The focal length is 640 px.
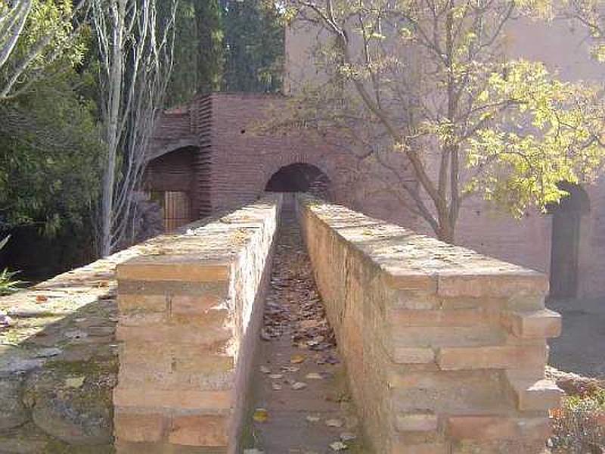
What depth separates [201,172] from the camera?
55.5 ft

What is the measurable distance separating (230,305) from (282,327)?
2.82 m

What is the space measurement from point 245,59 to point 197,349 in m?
26.0

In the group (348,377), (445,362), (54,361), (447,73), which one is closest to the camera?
(445,362)

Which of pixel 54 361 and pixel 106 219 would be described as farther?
pixel 106 219

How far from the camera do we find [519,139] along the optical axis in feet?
35.3

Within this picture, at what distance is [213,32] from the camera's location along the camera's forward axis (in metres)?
21.3

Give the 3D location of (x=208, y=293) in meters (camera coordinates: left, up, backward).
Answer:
(0.37, -0.26, -2.50)

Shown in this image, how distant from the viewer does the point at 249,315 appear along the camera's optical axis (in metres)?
3.70

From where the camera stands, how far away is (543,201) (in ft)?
34.1

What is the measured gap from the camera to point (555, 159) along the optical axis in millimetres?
10117

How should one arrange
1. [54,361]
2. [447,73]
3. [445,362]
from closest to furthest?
[445,362] < [54,361] < [447,73]

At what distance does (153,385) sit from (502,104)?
381 inches

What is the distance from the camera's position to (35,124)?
9.60m

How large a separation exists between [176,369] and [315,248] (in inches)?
183

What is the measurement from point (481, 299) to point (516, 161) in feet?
27.3

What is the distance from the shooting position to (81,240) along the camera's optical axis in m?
13.6

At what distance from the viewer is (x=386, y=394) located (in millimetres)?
2584

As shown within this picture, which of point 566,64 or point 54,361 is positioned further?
point 566,64

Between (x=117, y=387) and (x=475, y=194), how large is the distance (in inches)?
534

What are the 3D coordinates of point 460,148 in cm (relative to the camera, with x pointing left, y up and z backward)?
(-319, 158, -1286)

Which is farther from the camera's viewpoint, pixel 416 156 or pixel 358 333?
pixel 416 156

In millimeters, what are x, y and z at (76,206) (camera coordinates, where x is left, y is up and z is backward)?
(4058, 374, -11438)
